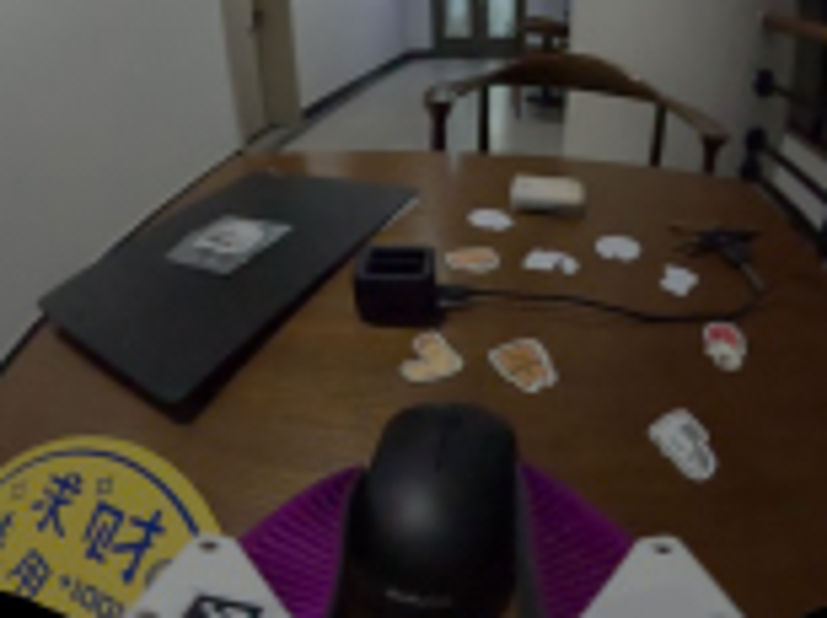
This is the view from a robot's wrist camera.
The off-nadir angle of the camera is 53°.
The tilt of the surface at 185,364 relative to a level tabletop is 3°.
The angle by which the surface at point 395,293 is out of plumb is 9°.
